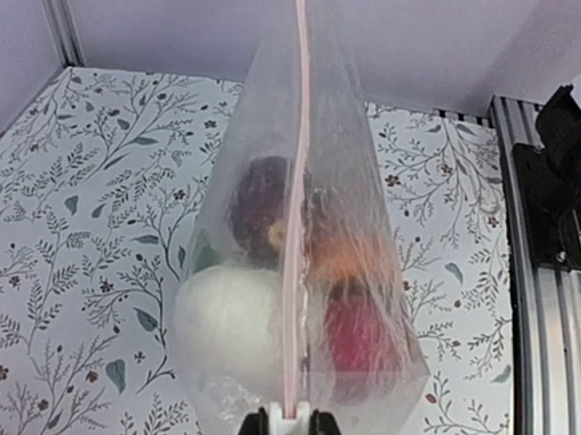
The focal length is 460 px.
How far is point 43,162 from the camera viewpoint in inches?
21.57

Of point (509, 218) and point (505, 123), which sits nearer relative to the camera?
point (509, 218)

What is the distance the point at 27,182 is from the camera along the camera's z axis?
52.4 cm

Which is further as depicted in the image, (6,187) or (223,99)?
(223,99)

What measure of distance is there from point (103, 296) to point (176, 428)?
0.510ft

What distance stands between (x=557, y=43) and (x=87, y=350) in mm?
712

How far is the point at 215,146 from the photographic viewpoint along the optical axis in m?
0.56

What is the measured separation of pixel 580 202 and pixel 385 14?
1.206ft

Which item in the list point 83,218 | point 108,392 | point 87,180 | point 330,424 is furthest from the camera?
point 87,180

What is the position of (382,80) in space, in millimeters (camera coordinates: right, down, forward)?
(143, -211, 672)

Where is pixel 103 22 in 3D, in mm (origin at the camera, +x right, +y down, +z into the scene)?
(-317, -329, 677)

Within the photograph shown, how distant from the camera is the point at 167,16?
653 millimetres

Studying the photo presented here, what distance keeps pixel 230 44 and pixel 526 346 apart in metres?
0.59

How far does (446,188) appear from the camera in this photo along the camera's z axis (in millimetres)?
524

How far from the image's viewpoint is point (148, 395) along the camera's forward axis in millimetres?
367

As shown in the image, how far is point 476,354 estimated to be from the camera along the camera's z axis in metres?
0.39

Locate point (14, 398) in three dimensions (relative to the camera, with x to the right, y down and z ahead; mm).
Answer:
(-259, 173, 352)

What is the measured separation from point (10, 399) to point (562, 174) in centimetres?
60.5

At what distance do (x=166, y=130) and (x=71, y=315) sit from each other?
281 mm

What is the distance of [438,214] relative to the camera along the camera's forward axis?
1.637 ft

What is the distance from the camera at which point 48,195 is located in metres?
0.51

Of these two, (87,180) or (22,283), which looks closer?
(22,283)

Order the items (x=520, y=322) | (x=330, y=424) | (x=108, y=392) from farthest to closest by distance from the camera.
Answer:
(x=520, y=322)
(x=108, y=392)
(x=330, y=424)
